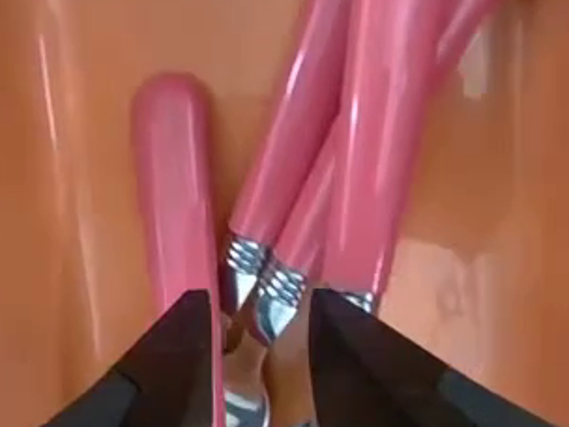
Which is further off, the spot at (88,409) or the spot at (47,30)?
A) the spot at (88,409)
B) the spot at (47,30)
B) the spot at (47,30)

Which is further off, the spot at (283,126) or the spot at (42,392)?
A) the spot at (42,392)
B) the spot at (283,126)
A) the spot at (42,392)

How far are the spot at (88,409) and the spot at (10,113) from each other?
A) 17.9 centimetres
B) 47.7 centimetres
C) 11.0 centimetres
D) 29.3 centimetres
C) 11.0 centimetres

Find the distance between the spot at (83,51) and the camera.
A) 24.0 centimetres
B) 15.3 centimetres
B) 15.3 centimetres

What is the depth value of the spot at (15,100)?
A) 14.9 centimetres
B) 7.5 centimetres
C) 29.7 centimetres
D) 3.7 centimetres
A) 14.9 centimetres

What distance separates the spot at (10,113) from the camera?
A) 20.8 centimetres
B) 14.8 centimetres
B) 14.8 centimetres

